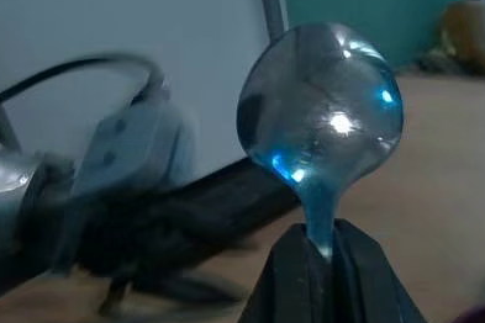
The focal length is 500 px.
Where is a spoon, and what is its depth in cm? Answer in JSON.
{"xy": [320, 116], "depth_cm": 11.7}
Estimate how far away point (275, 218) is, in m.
0.433
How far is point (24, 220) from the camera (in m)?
0.256
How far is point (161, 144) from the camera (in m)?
0.234
